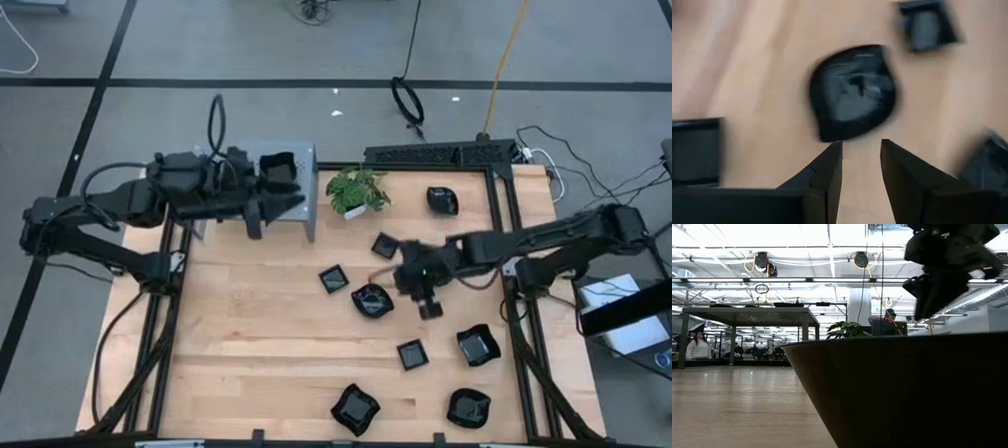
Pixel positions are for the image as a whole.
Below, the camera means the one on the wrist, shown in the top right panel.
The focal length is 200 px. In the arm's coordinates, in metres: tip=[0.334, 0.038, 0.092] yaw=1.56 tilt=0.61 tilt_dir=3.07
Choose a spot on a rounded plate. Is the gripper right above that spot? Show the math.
Rounded plate: at (852, 90)
Spot straight below the gripper: (847, 154)
Gap right in the picture ≈ 0.004 m
Gap up in the picture ≈ 0.061 m
Picture right, in the arm's axes = (cos(yaw), sin(yaw)) = (cos(1.56), sin(1.56)) = (0.011, 1.000)
Picture up, in the arm's axes = (-sin(yaw), cos(yaw)) = (-1.000, 0.011)
Move = gap right · picture right + gap up · picture up = 0.004 · (0.011, 1.000) + 0.061 · (-1.000, 0.011) = (-0.061, 0.005) m
Goal = tip + move = (0.334, 0.038) + (-0.061, 0.005) = (0.273, 0.043) m
Distance to move = √((-0.061)² + 0.005²) = 0.061 m
Lined up (within 0.02 m)? 0.061 ≥ 0.02, so no
